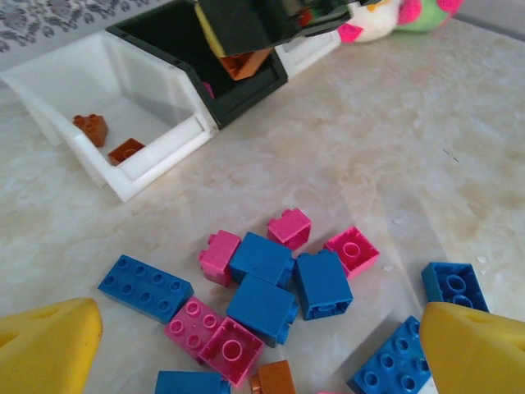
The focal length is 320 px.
Say someone nudges the long blue brick located at x=150, y=290 straight toward the middle of the picture. Would it slide right or left?
right
Is the gripper's horizontal pixel coordinate smaller or larger than the long blue brick located at x=150, y=290's, when x is measured from the left edge of the camera image?
larger
Which is safer from a crop that removes the bottom part of the photo, the long blue brick located at x=150, y=290 or the pink brick located at x=289, y=230?
the pink brick
